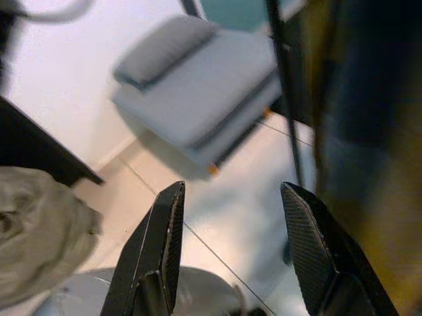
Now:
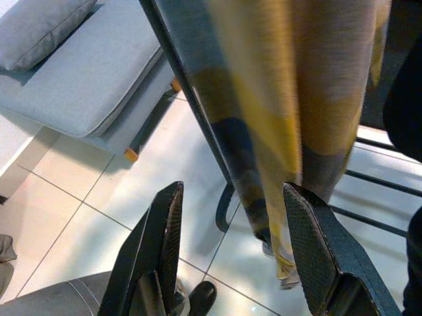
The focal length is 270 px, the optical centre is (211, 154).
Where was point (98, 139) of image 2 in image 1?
[191, 150]
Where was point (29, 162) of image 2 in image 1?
[127, 157]
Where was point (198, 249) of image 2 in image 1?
[257, 275]
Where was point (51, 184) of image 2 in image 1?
[140, 178]
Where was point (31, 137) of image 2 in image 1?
[136, 137]
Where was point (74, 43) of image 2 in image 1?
[190, 65]
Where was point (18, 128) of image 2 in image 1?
[127, 126]
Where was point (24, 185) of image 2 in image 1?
[119, 174]
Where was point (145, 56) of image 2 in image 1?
[248, 86]
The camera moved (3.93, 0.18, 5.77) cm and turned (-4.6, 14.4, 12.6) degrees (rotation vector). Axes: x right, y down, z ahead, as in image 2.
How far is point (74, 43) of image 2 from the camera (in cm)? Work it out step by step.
In image 1: (190, 65)
Lens distortion: small
Without the rotation = (190, 65) rotated by (4.6, -14.4, -12.6) degrees = (94, 49)
Shift in x = 94 - 74 = 20 px
Pixels from centre = 94 - 211 = -117 px
Depth = (focal length * move right - pixels from centre * move ahead) / shift = (270 * 3.93 - (-117) * 5.77) / 20 = (1061.1 - (-675.09)) / 20 = 1736.19 / 20 = 86.8 cm
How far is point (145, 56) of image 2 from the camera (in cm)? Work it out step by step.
In image 1: (248, 86)
Lens distortion: small
Without the rotation = (248, 86) rotated by (4.6, -14.4, -12.6) degrees = (162, 63)
Shift in x = 162 - 145 = 17 px
Pixels from centre = 162 - 211 = -49 px
Depth = (focal length * move right - pixels from centre * move ahead) / shift = (270 * 3.93 - (-49) * 5.77) / 17 = (1061.1 - (-282.73)) / 17 = 1343.83 / 17 = 79.0 cm
